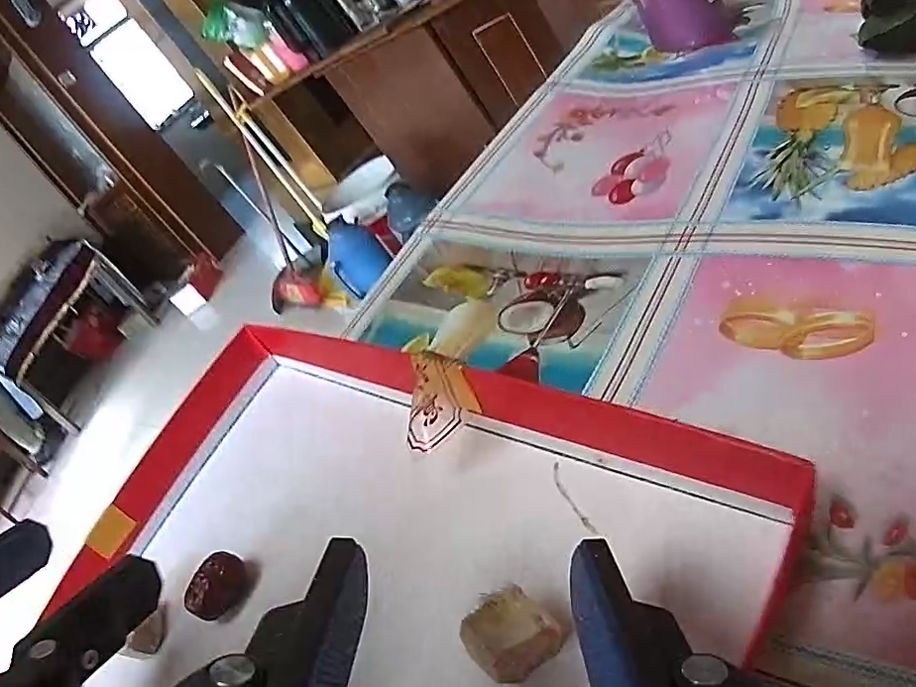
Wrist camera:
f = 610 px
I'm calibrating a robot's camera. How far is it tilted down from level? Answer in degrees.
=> 34
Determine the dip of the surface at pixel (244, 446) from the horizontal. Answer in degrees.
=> 3
